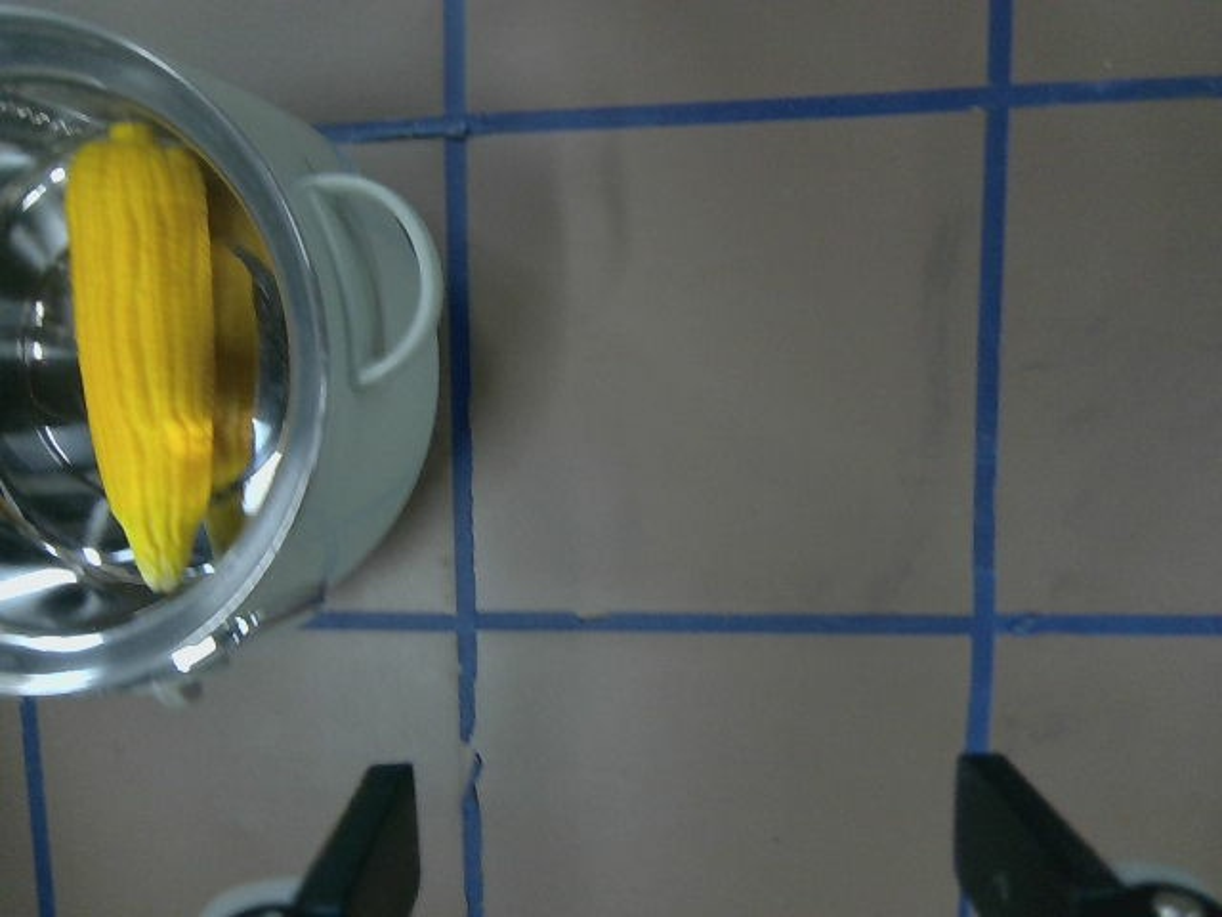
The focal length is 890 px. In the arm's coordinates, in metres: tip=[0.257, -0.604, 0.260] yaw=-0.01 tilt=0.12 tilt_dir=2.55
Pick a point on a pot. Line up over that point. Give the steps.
Pot: pixel (361, 478)
Where the gripper would land: (700, 560)
Error right in the picture ≈ -0.124 m
Error up in the picture ≈ 0.047 m
Picture right, in the arm's axes = (cos(yaw), sin(yaw)) = (cos(-0.01), sin(-0.01)) = (1.000, -0.010)
Picture up, in the arm's axes = (-sin(yaw), cos(yaw)) = (0.010, 1.000)
Move = error right × picture right + error up × picture up = -0.124 × (1.000, -0.010) + 0.047 × (0.010, 1.000) = (-0.124, 0.048) m
Goal = tip + move = (0.257, -0.604) + (-0.124, 0.048) = (0.133, -0.556) m
Length of the move = √((-0.124)² + 0.048²) = 0.133 m
Lined up before moving (within 0.02 m)? 0.133 ≥ 0.02, so no
